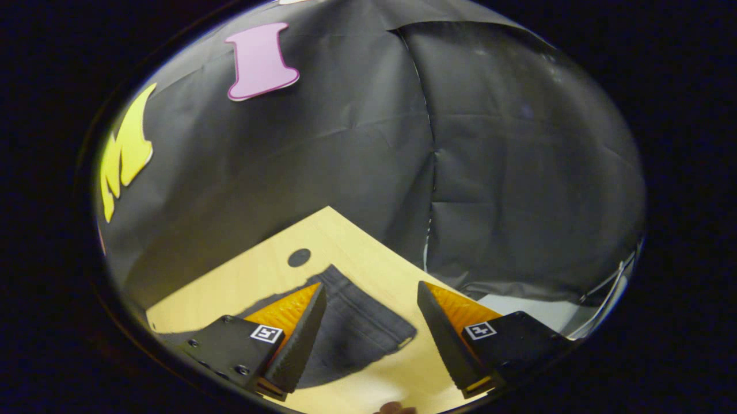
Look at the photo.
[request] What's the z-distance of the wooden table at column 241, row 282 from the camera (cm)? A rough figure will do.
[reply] 29 cm
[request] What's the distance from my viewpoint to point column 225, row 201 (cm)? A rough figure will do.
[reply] 32 cm
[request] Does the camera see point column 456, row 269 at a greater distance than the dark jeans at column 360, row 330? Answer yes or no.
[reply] Yes
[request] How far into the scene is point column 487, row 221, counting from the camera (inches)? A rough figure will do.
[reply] 24 in
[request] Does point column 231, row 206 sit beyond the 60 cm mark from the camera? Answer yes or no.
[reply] No
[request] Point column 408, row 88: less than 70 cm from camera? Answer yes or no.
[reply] Yes
